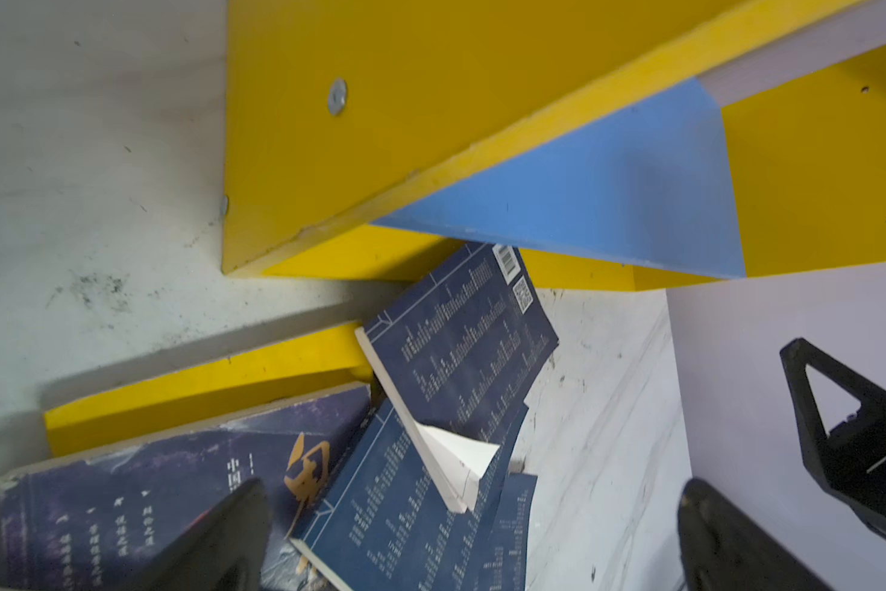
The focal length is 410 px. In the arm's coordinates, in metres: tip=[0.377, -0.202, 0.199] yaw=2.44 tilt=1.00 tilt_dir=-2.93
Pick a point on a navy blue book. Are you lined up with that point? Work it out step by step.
Navy blue book: at (394, 550)
Spot straight below the gripper: (261, 447)
Error right in the image ≈ 0.073 m
Error up in the image ≈ -0.055 m
Image right, in the arm's axes = (cos(yaw), sin(yaw)) = (cos(2.44), sin(2.44)) = (-0.764, 0.645)
Image up, in the arm's axes = (-sin(yaw), cos(yaw)) = (-0.645, -0.764)
Move = error right × image right + error up × image up = 0.073 × (-0.764, 0.645) + (-0.055) × (-0.645, -0.764) = (-0.020, 0.089) m
Goal = tip + move = (0.377, -0.202) + (-0.020, 0.089) = (0.357, -0.113) m
Distance to move = √((-0.020)² + 0.089²) = 0.091 m
Lined up (within 0.02 m)? 0.091 ≥ 0.02, so no
